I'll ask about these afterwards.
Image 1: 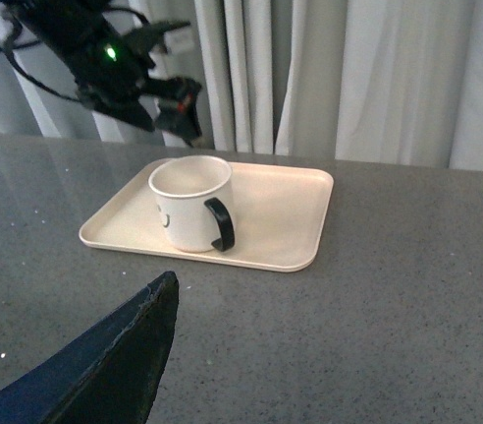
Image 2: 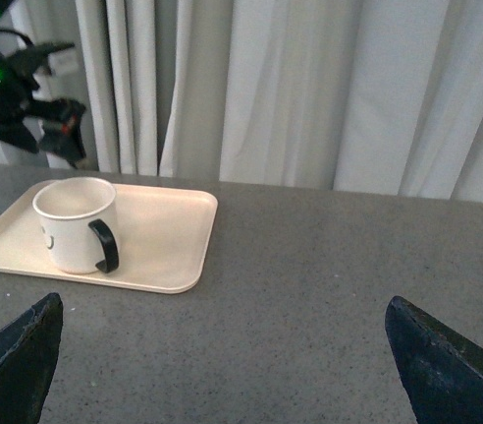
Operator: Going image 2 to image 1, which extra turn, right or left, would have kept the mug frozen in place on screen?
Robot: Right.
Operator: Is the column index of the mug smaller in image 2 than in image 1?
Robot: Yes.
